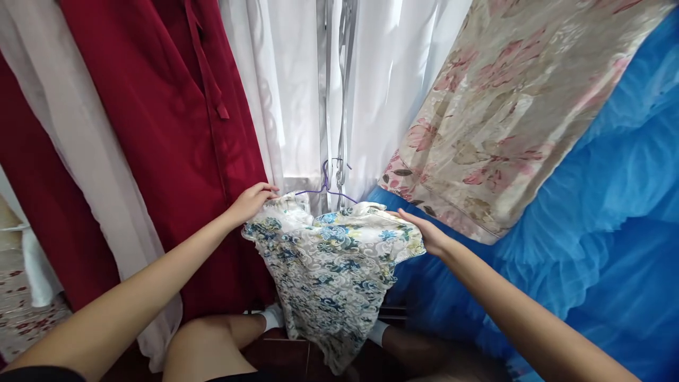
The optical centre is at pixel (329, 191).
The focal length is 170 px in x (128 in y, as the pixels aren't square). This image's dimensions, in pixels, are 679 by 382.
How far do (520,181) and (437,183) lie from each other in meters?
0.144

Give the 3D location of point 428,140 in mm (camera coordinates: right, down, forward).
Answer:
(290, -197, 498)

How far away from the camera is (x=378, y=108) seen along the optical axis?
0.560 m

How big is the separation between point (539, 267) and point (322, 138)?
526mm

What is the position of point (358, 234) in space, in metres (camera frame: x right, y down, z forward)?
(0.060, 0.119, 0.351)

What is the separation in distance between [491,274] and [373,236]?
0.632 ft

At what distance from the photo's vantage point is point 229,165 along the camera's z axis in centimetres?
44.5

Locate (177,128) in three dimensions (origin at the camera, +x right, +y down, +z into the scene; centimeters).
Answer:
(-29.2, -15.8, 32.4)

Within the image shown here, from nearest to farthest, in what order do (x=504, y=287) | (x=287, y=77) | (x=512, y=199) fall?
1. (x=504, y=287)
2. (x=512, y=199)
3. (x=287, y=77)

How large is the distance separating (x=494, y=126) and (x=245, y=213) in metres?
0.513

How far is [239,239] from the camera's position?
55.2 cm

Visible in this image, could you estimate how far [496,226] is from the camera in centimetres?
31.3

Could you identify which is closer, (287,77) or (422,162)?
(422,162)

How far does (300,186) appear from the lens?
29.21 inches

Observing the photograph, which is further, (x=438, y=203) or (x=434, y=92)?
(x=434, y=92)

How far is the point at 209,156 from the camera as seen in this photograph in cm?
39.7

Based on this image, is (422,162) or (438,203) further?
(422,162)

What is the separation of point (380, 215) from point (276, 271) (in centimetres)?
37.9

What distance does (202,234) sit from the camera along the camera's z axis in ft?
0.879

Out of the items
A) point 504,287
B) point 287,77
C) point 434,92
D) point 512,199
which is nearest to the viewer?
point 504,287

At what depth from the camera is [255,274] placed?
0.656 meters

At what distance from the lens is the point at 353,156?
639mm

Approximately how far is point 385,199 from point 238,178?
0.466 m
